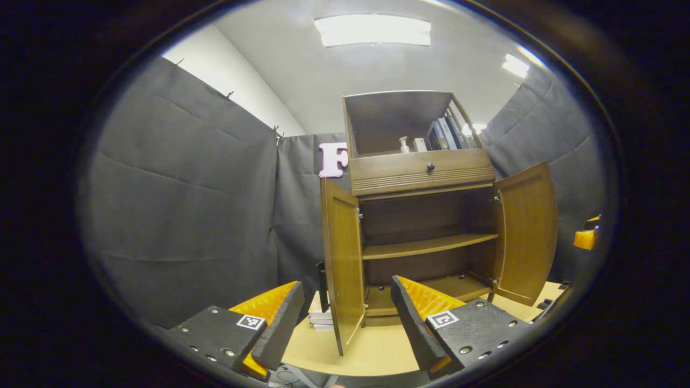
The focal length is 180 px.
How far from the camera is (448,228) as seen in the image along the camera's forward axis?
0.89 m

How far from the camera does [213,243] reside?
2.432 ft

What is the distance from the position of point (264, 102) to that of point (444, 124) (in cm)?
230.3

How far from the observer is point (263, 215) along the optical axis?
1.23m

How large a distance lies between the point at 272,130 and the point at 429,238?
179.6 centimetres

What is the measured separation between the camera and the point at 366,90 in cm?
239.3

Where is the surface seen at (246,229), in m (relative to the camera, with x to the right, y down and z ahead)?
(-0.664, 0.257, 1.025)

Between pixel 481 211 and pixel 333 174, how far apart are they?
1185mm

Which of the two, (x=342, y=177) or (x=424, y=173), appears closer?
(x=424, y=173)

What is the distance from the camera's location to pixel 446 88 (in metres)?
2.01

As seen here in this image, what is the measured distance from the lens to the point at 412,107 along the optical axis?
921mm

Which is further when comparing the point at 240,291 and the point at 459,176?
the point at 240,291

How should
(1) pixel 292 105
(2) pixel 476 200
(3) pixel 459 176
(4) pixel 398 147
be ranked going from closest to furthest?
1. (3) pixel 459 176
2. (2) pixel 476 200
3. (4) pixel 398 147
4. (1) pixel 292 105

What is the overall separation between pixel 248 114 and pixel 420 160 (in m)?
1.46

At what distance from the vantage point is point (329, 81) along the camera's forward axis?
2.21 meters

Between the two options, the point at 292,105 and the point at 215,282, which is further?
the point at 292,105

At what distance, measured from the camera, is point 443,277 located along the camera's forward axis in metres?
0.82

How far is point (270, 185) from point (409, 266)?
1.28 metres

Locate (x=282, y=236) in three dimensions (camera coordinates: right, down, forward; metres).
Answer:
(-0.500, 0.365, 1.301)

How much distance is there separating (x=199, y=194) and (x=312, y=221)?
878 millimetres

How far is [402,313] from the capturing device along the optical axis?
101mm

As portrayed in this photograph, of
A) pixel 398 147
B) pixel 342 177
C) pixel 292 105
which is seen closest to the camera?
pixel 398 147

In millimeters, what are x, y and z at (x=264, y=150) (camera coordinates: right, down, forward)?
(-727, -479, 1408)
